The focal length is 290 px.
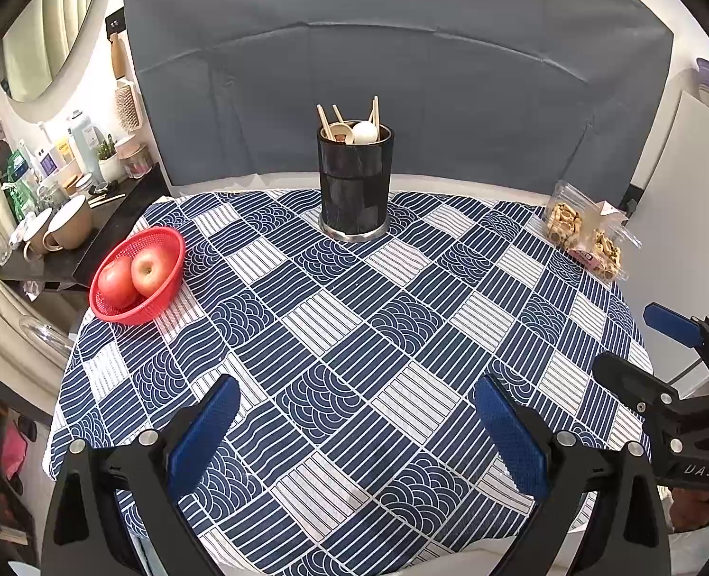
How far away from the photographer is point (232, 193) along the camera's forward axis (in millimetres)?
529

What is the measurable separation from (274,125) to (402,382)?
1.619 ft

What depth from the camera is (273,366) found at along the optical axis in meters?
0.31

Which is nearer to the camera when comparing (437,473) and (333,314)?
(437,473)

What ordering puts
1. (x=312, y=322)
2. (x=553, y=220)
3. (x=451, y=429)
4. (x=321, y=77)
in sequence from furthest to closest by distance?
(x=553, y=220), (x=321, y=77), (x=312, y=322), (x=451, y=429)

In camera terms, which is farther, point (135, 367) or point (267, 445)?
point (135, 367)

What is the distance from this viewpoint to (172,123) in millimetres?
452

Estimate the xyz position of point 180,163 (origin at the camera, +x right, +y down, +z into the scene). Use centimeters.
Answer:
(-39.4, -28.4, 53.3)

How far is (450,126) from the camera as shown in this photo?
0.47 meters

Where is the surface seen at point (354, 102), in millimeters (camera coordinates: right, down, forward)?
(-1, -330, 443)

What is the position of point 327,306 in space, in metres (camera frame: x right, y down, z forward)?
(-0.034, 0.023, 0.369)

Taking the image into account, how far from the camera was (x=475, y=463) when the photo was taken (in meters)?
0.25

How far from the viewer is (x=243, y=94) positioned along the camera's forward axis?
42.4 cm

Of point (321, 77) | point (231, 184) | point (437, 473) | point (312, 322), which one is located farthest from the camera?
point (231, 184)

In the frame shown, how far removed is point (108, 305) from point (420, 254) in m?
0.48

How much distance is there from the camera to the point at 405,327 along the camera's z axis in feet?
1.15

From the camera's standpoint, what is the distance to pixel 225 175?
566 millimetres

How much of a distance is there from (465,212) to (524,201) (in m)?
0.18

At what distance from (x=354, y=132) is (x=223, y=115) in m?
0.29

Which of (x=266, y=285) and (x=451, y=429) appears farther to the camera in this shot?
(x=266, y=285)

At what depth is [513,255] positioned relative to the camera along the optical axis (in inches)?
17.20

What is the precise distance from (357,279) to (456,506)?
1.002 ft

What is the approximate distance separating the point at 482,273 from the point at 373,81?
36.9cm
